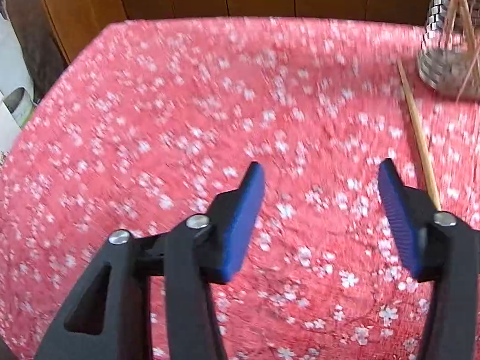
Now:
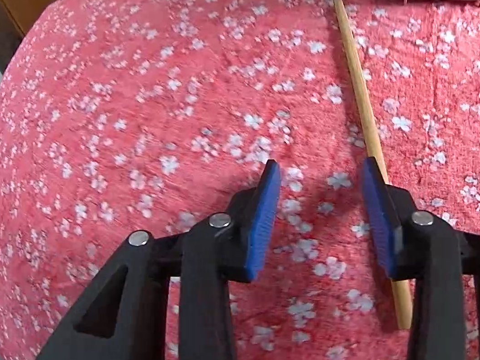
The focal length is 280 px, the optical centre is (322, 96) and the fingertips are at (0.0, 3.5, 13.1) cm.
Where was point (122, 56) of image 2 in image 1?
[220, 108]
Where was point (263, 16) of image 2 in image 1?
[352, 99]
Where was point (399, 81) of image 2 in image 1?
[452, 164]
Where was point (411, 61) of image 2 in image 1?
[460, 149]
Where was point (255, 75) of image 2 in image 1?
[352, 149]
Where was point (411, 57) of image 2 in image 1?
[460, 145]
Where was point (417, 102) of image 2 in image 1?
[463, 179]
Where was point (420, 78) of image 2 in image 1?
[465, 162]
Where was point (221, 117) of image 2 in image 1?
[329, 179]
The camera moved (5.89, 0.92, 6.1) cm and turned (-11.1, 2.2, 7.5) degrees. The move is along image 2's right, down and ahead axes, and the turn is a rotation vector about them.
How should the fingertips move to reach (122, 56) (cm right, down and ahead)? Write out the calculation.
In image 1: (220, 108)
Lens distortion: too large to triangulate
Depth ≈ 18.7 cm
Right of the camera ≈ -16.5 cm
Down from the camera ≈ -3.3 cm
Offset = (right, down, depth) - fingertips = (-16.5, -3.3, 18.7) - (0.0, 3.5, 13.1) = (-16.5, -6.8, 5.6) cm
Is that point where the fingertips would close? no
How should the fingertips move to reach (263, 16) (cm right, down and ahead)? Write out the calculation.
In image 1: (352, 99)
Lens distortion: small
Without the rotation = (352, 99) rotated by (11.1, -2.2, -7.5) degrees = (338, 41)
Disparity in x = 338 - 263 = 75 px
Pixels from centre = 338 - 322 = 16 px
Depth = (focal length · move right - pixels from centre · move ahead) / disparity = (280 · 5.89 - 16 · 6.1) / 75 = (1649.2 - 97.6) / 75 = 1551.6 / 75 = 20.7 cm
Right of the camera ≈ -4.6 cm
Down from the camera ≈ -6.2 cm
Offset = (right, down, depth) - fingertips = (-4.6, -6.2, 20.7) - (0.0, 3.5, 13.1) = (-4.6, -9.7, 7.6) cm
Is that point where the fingertips would close? no
